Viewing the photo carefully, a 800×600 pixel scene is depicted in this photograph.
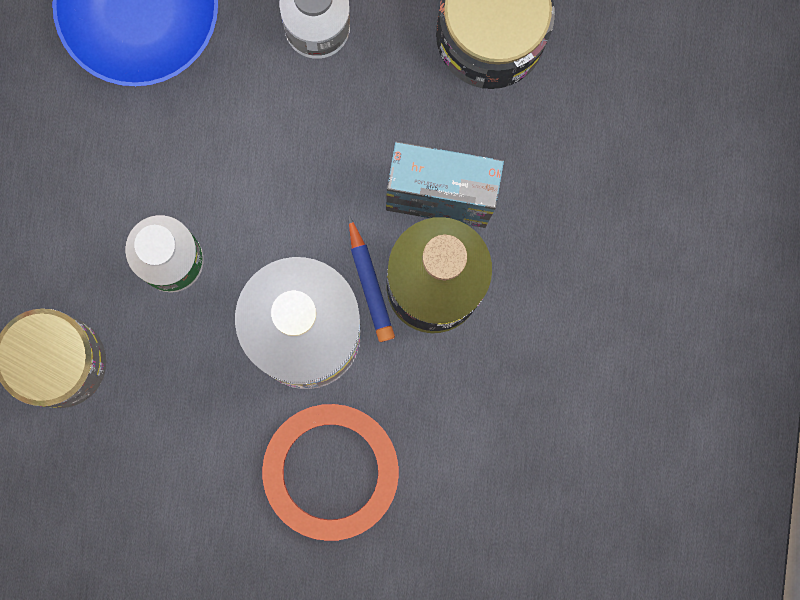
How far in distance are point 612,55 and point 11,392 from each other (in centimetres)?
55.4

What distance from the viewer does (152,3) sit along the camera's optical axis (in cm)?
191.6

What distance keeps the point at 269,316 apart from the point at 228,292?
0.946 ft

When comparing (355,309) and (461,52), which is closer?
(355,309)

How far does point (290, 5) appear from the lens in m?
1.807

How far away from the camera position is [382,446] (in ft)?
6.155

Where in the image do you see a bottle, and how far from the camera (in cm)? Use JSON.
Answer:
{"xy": [299, 322], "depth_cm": 159.4}

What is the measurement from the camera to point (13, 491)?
189.4cm

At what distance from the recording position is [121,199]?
6.266ft

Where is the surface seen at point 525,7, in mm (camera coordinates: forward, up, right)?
(1801, 223, 96)

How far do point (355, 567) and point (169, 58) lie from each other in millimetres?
435

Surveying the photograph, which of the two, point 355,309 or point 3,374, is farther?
point 3,374

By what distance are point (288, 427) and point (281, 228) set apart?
0.533 ft

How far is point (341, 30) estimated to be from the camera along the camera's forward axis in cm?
184.4

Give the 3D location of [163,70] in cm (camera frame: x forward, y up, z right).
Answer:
(189.6, 18.4, -18.9)

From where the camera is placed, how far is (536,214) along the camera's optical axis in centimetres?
191.3

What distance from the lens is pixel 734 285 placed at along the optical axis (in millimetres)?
1911
